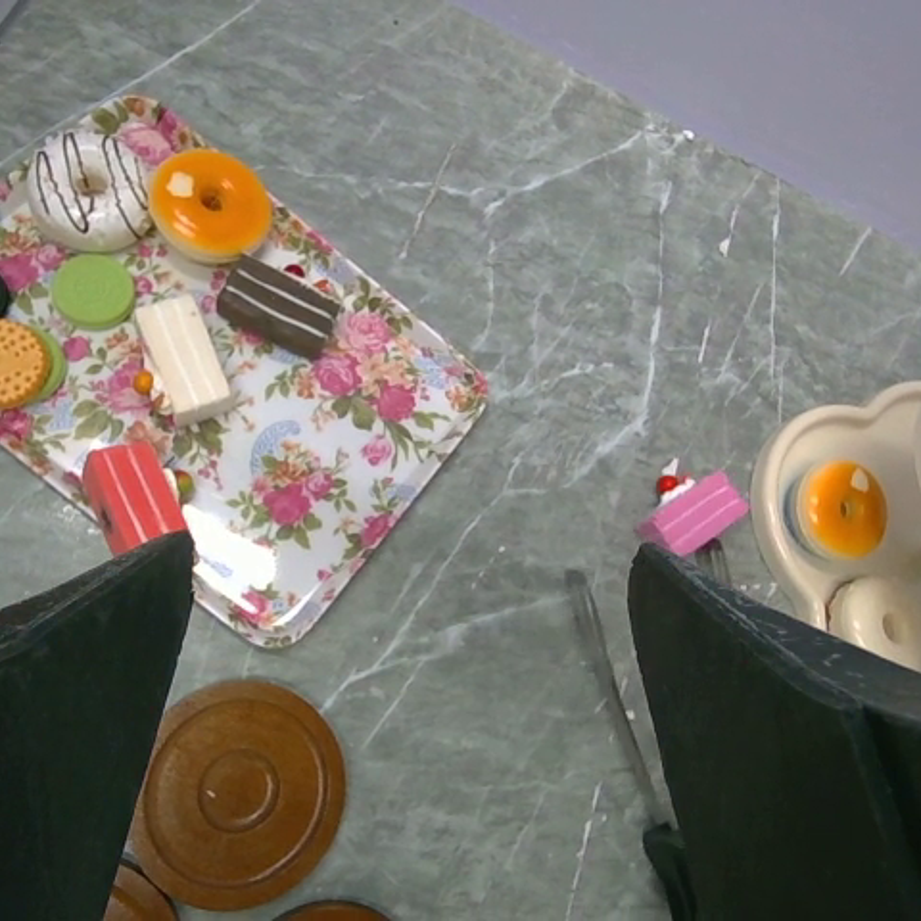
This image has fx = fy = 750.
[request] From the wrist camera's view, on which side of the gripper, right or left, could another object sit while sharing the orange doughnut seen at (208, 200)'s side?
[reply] Left
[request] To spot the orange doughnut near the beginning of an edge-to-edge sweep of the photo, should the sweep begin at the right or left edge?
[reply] Left
